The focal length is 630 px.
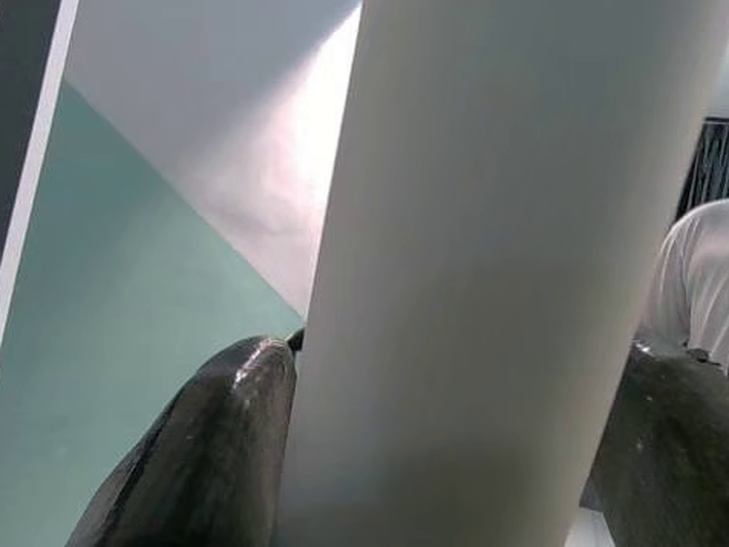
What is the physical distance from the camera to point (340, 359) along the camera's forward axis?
0.066 m

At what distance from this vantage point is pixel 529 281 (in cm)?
6.1

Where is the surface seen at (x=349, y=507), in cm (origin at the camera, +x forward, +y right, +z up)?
(6.6, -0.2, -2.5)

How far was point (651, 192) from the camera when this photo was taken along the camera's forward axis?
2.43 inches

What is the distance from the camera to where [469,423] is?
0.207 feet

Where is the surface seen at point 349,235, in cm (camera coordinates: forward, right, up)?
(6.6, -0.2, 0.4)

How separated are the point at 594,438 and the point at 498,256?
0.024 m

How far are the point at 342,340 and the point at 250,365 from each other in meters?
0.017

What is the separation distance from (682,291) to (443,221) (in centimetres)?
97.0

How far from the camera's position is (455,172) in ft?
0.197

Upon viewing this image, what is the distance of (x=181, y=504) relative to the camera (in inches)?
2.28

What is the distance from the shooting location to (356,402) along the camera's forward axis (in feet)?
0.214

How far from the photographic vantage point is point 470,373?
0.062 m

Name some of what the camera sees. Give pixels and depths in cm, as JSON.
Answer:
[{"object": "leg", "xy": [512, 279], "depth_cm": 6.1}]
